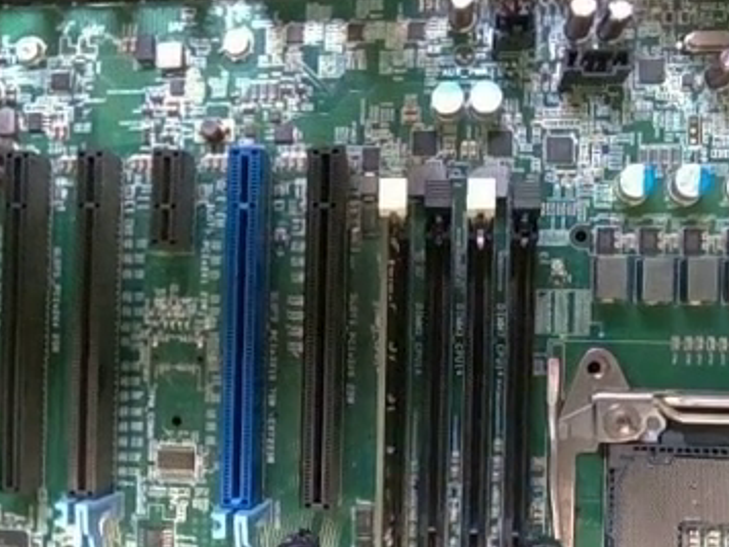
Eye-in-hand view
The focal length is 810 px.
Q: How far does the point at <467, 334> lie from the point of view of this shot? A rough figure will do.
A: 20 cm.
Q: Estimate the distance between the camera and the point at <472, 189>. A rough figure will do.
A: 19 cm.
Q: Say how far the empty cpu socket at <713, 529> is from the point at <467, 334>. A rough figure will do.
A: 7 cm.
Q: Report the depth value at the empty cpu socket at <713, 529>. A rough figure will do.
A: 19 cm.
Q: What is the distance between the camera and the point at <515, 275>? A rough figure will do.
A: 20 cm.
